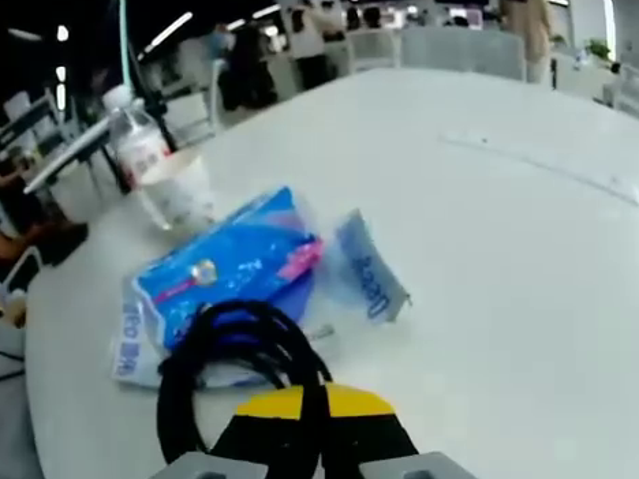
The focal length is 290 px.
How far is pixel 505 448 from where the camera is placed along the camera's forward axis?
0.09 m

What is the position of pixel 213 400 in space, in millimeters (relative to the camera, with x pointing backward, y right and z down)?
(-145, -62, 95)

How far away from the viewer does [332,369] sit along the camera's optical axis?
0.15 metres

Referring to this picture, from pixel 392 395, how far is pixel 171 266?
0.539 feet

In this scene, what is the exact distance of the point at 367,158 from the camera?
0.33 m

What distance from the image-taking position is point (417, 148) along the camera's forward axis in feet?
1.10

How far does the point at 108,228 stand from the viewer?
37.2 centimetres

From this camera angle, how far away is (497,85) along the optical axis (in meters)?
0.57

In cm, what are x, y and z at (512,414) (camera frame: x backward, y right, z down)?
(-10.3, 10.1, 8.6)

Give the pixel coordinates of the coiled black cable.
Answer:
(213, 355)

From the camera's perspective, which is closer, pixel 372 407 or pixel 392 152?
pixel 372 407

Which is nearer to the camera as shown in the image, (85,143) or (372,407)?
(372,407)

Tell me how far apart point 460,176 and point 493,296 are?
15.3 cm

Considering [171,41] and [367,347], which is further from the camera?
[171,41]

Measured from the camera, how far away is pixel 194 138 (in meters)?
1.53

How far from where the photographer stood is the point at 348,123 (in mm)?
452

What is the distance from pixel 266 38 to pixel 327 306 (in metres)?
4.21

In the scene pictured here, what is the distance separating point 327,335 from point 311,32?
3491mm

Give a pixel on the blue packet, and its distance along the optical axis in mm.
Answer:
(231, 270), 199 mm
